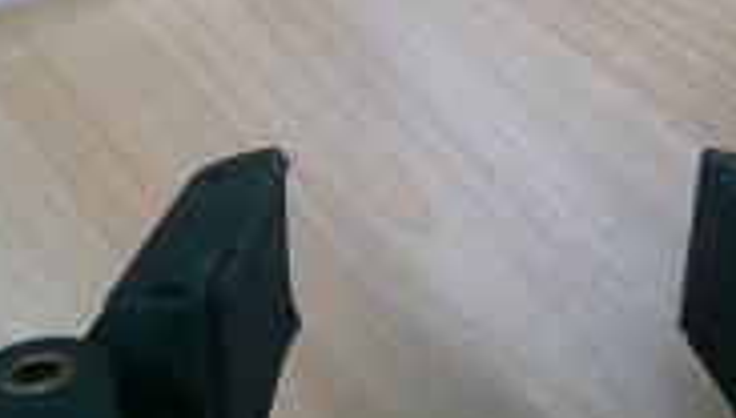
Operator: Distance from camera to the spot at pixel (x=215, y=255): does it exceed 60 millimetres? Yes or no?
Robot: yes
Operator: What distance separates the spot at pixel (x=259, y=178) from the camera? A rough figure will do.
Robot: 96 millimetres
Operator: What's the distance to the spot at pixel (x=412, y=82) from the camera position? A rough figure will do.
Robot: 168 millimetres
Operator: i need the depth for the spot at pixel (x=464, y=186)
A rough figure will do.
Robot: 155 millimetres
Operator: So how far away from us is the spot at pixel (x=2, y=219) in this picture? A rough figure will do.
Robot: 160 millimetres
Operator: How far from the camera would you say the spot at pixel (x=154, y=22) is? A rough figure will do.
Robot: 180 millimetres
